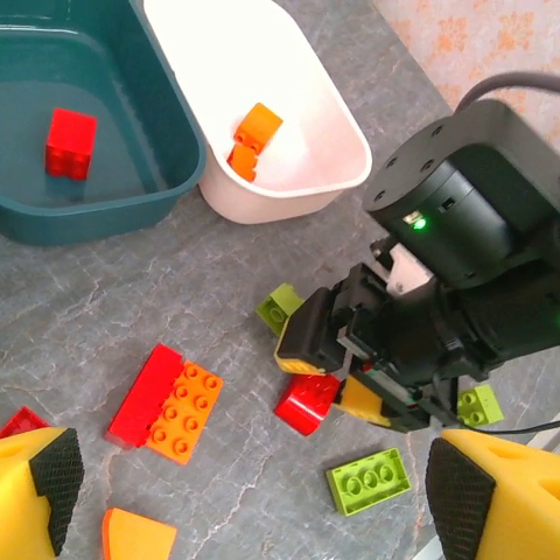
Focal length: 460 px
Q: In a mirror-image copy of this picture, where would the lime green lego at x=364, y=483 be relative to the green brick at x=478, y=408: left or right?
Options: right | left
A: right
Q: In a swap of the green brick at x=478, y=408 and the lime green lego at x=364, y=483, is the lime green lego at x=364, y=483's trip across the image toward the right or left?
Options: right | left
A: right
